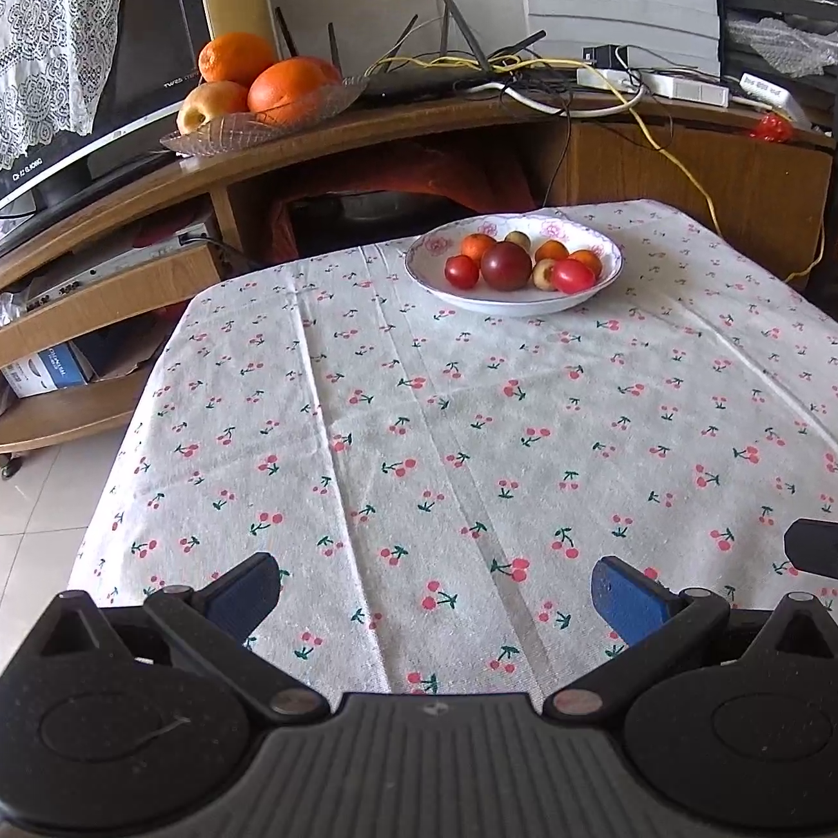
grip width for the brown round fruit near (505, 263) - 4.0cm
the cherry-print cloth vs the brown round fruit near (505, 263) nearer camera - The cherry-print cloth
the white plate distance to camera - 40.4cm
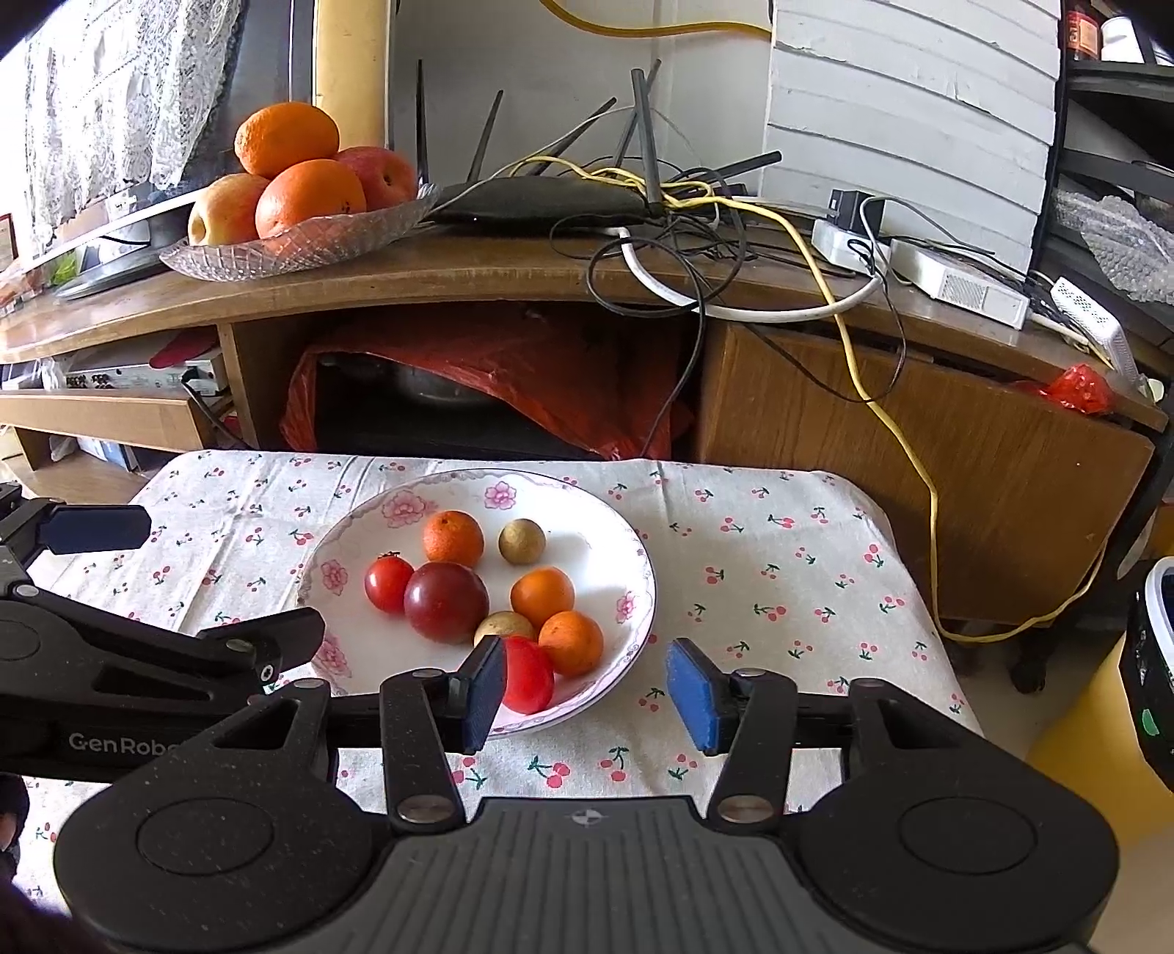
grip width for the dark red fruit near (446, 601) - 4.1cm
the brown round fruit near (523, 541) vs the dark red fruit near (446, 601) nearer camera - The dark red fruit
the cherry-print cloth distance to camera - 31.3cm
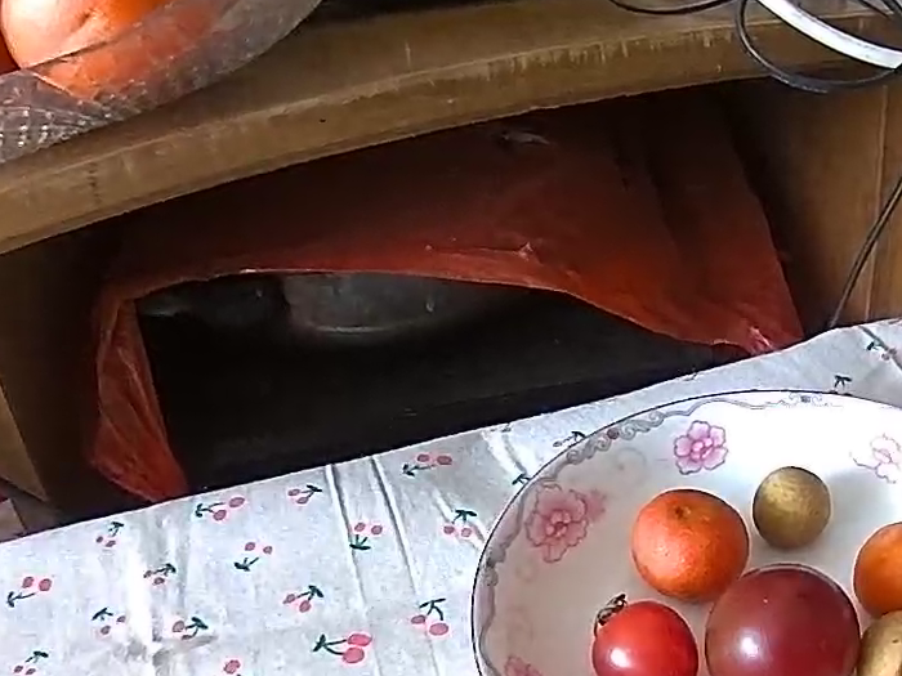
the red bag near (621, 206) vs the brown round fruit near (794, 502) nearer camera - The brown round fruit
